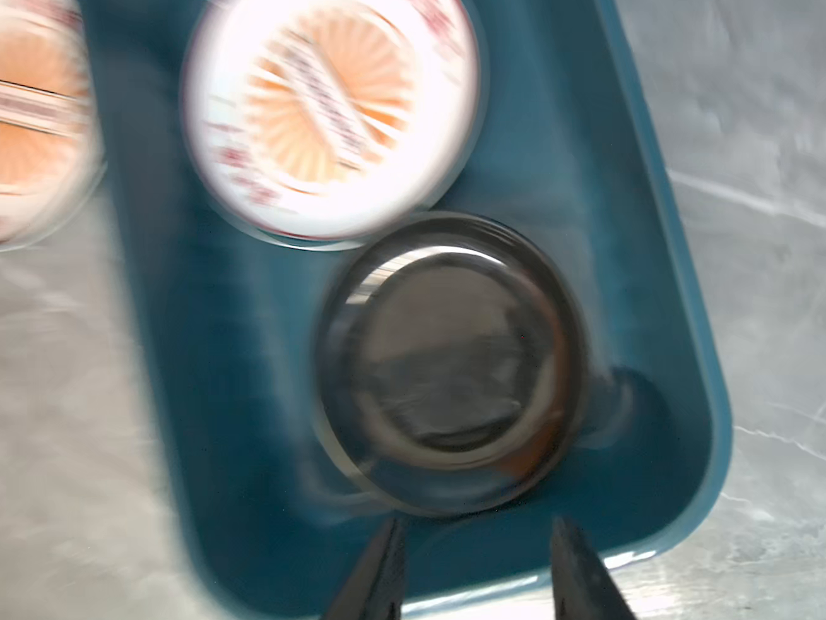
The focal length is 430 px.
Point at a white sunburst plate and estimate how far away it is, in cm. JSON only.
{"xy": [333, 89], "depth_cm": 24.8}
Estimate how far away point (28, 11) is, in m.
0.289
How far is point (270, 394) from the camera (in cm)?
25.6
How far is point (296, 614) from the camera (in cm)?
19.0
